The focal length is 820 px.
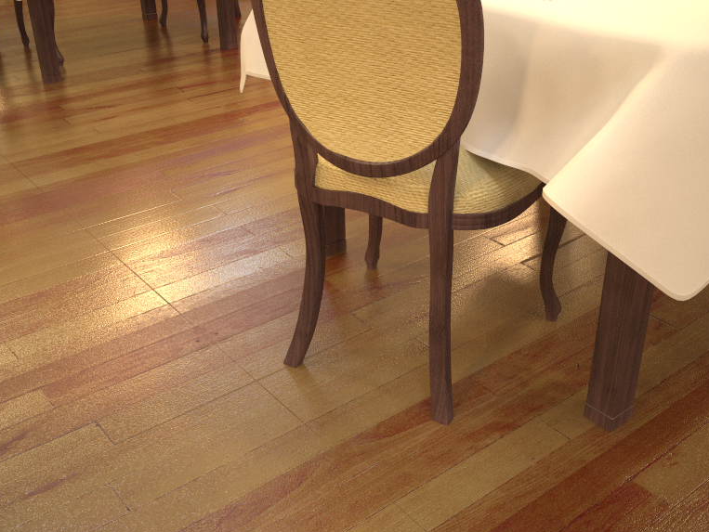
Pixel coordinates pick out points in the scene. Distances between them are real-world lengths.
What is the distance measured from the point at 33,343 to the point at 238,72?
2212 millimetres

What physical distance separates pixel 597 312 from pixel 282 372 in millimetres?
765

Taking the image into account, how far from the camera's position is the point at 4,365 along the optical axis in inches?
71.1

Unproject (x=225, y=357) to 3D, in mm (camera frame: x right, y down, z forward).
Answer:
(-283, 202, 1816)

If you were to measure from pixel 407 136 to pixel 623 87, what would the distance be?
0.36 meters

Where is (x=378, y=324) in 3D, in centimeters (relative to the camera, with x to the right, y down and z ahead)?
(6, 14, 192)

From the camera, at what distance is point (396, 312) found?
1967 millimetres

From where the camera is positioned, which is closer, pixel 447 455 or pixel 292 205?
pixel 447 455

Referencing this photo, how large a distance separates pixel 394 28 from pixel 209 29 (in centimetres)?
353

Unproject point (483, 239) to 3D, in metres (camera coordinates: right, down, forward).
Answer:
(0.36, -0.08, 2.29)

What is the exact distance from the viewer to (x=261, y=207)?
8.21 ft

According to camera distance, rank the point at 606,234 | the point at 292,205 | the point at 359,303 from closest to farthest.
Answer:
1. the point at 606,234
2. the point at 359,303
3. the point at 292,205

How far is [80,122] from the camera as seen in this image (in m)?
3.23

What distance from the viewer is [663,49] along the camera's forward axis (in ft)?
3.91

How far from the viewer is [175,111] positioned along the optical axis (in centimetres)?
332

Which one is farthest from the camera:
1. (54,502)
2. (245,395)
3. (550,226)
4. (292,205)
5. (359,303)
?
(292,205)

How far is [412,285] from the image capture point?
6.81 feet

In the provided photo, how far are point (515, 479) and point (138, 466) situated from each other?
68 cm

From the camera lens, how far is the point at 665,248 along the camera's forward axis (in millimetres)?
1212

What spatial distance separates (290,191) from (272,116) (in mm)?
750

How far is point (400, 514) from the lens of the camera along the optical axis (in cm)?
140

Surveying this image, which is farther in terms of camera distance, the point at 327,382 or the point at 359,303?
the point at 359,303

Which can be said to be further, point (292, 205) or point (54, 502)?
point (292, 205)
